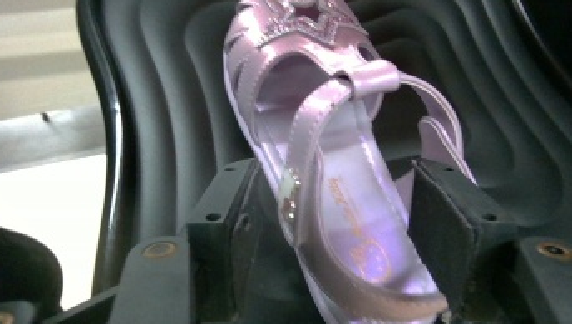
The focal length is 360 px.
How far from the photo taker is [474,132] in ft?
0.67

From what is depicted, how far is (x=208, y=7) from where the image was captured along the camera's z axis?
21.6 cm

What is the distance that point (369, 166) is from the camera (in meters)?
0.15

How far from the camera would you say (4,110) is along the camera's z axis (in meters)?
1.38

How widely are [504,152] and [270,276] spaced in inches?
5.80

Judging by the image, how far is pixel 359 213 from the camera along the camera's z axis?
0.14m

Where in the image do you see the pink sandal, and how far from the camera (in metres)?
(340, 171), 0.148 metres

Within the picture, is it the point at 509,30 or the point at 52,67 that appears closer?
the point at 509,30

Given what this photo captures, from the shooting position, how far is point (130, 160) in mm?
169

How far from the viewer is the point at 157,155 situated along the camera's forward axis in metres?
0.17

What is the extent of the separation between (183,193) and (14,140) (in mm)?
1758

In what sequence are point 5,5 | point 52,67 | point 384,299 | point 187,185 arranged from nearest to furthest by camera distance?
point 384,299 → point 187,185 → point 5,5 → point 52,67

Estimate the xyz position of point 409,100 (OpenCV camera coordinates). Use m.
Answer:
(0.071, -0.035, 0.202)

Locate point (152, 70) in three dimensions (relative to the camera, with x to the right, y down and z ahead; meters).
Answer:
(-0.071, -0.049, 0.195)

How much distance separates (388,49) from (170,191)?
151mm

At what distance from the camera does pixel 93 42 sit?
19.2 cm

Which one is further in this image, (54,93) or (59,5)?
(54,93)

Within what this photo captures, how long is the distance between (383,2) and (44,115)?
5.884 feet
